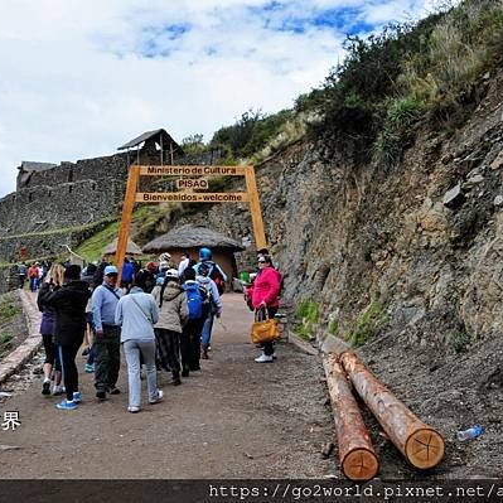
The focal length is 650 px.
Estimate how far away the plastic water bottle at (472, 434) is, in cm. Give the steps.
Edges: (457, 438), (484, 428)
Physical span: about 21.8 cm
Apparent span = sqrt((484 - 457)^2 + (438 - 428)^2) = 29 px
Depth = focal length * physical span / apparent span = 650 * 21.8 / 29 = 488.6 cm
